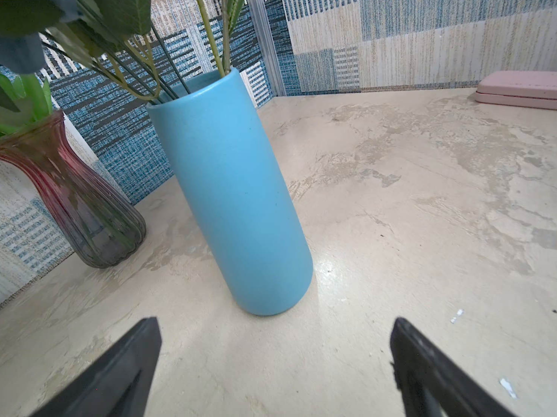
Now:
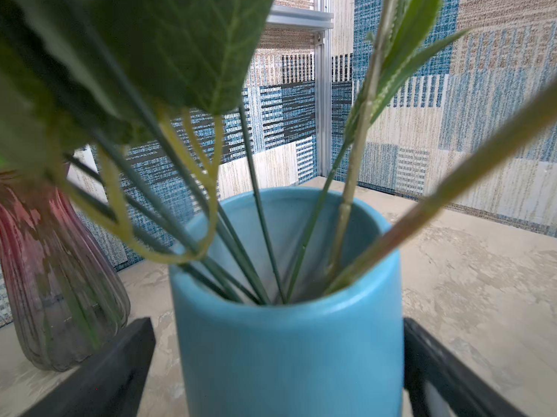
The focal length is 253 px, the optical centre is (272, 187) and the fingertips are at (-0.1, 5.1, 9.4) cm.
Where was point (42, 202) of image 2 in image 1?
[57, 153]
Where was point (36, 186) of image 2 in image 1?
[49, 141]
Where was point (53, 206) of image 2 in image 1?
[65, 156]
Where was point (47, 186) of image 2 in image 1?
[56, 140]
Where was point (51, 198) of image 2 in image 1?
[62, 150]
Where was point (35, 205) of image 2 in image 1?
[53, 156]
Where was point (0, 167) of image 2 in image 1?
[20, 130]
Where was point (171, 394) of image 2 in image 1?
[189, 251]
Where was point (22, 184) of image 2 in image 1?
[39, 141]
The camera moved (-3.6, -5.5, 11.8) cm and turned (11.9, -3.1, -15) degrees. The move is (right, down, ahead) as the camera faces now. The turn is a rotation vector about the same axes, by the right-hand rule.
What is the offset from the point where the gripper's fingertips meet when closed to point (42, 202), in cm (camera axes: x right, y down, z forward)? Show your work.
Match in image 1: (57, 153)
Lens distortion: small
Corrected for the turn = (57, 153) rotated by (-11.9, 3.1, 15) degrees = (93, 156)
Shift in x = 93 - 42 = 51 px
Pixels from centre = 93 - 272 = -179 px
Depth = (focal length * move right - pixels from centre * move ahead) / shift = (253 * (-3.6) - (-179) * 11.8) / 51 = (-910.8 - (-2112.2)) / 51 = 1201.4 / 51 = 23.6 cm
Right of the camera = (x - centre x) * depth / focal length = (42 - 272) * 23.6 / 253 = -21.5 cm
Down from the camera = (y - centre y) * depth / focal length = (202 - 187) * 23.6 / 253 = 1.4 cm
From the fingertips = (right, down, depth) - fingertips = (-21.5, 1.4, 23.6) - (-0.1, 5.1, 9.4) = (-21.4, -3.7, 14.2) cm
Between the fingers? no
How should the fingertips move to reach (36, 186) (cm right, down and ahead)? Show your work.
Match in image 1: (49, 141)
Lens distortion: small
Corrected for the turn = (49, 141) rotated by (-11.9, 3.1, 15) degrees = (91, 144)
Shift in x = 91 - 36 = 55 px
Pixels from centre = 91 - 272 = -181 px
Depth = (focal length * move right - pixels from centre * move ahead) / shift = (253 * (-3.6) - (-181) * 11.8) / 55 = (-910.8 - (-2135.8)) / 55 = 1225 / 55 = 22.3 cm
Right of the camera = (x - centre x) * depth / focal length = (36 - 272) * 22.3 / 253 = -20.8 cm
Down from the camera = (y - centre y) * depth / focal length = (186 - 187) * 22.3 / 253 = -0.1 cm
From the fingertips = (right, down, depth) - fingertips = (-20.8, -0.1, 22.3) - (-0.1, 5.1, 9.4) = (-20.7, -5.2, 12.9) cm
Between the fingers? no
